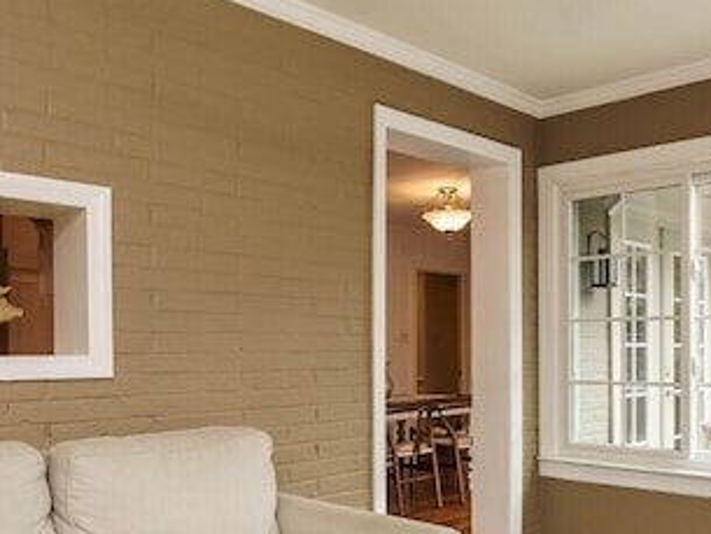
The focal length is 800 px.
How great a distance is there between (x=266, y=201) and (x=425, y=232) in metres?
6.33

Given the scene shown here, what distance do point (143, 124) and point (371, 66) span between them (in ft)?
3.76

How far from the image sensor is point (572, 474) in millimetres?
4112

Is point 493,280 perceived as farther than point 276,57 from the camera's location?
Yes

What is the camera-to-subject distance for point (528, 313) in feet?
14.2

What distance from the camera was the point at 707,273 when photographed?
12.6ft

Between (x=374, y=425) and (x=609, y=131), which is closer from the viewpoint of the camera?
(x=374, y=425)

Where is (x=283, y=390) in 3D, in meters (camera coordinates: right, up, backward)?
(-0.28, -0.49, -3.20)

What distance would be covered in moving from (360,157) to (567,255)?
142 centimetres

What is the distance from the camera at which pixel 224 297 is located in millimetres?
3078

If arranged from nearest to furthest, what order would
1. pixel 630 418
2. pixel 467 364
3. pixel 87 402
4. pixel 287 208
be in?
pixel 87 402, pixel 287 208, pixel 630 418, pixel 467 364

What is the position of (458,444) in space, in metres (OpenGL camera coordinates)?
(0.87, -1.51, -6.65)

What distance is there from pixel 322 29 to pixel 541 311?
187cm

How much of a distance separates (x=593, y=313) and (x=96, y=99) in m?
2.67

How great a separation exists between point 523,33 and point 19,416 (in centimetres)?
246

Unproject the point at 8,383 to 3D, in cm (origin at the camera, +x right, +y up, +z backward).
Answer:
(-102, -36, -254)

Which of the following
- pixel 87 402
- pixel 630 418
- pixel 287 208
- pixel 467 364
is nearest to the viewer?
pixel 87 402

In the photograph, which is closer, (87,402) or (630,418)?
(87,402)

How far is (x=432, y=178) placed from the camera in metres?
6.77

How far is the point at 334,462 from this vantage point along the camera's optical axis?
10.9 ft

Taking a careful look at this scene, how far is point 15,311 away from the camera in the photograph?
2.67 metres

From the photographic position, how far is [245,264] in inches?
124

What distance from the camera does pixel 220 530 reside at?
244cm
